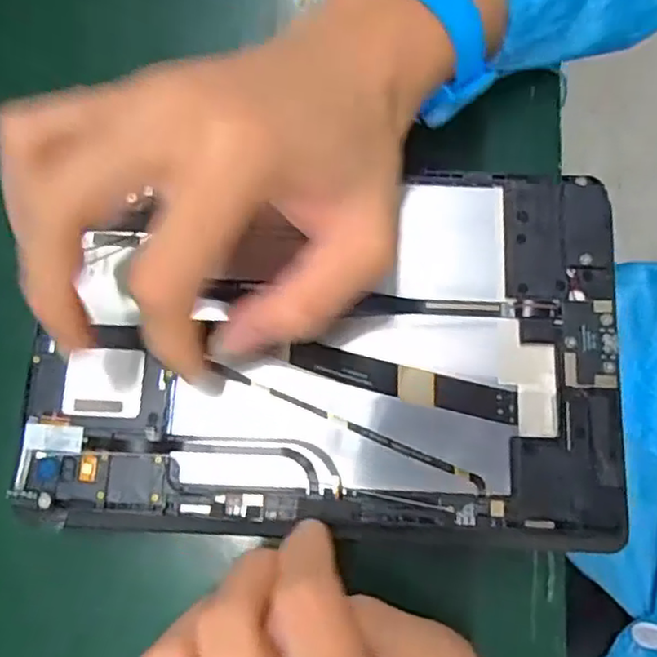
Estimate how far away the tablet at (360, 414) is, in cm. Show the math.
Endpoints: (34, 343), (619, 367)
True size ≈ 24.3 cm
Apparent size = sqrt((619 - 34)^2 + (367 - 343)^2) = 585 px
Focal length ≈ 640 px
Distance = focal length * true size / apparent size = 640 * 24.3 / 585 = 26.6 cm
